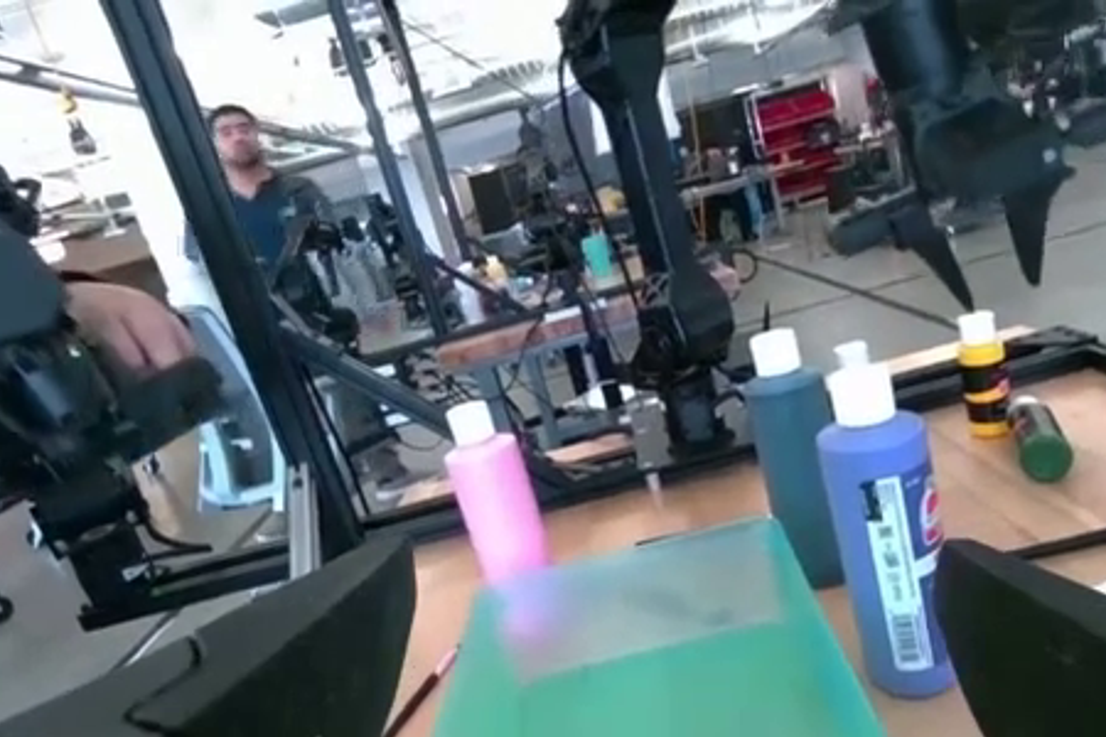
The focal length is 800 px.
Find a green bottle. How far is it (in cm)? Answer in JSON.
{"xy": [1045, 455], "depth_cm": 55.2}
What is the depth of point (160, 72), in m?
0.663
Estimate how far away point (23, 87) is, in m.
4.053
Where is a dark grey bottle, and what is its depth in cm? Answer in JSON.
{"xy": [790, 401], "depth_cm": 47.0}
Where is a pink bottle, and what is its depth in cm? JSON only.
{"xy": [490, 477], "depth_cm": 51.2}
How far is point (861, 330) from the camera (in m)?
4.134
